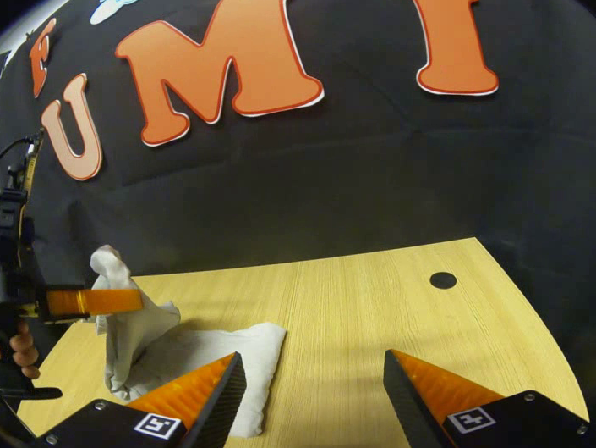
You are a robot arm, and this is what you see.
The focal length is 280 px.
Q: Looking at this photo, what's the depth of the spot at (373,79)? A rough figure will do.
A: Approximately 35 cm
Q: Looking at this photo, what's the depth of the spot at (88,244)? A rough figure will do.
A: Approximately 68 cm
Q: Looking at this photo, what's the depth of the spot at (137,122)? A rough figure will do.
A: Approximately 43 cm
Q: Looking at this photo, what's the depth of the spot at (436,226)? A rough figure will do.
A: Approximately 51 cm
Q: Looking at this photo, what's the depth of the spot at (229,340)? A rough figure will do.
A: Approximately 41 cm
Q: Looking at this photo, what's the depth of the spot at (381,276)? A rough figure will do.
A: Approximately 50 cm
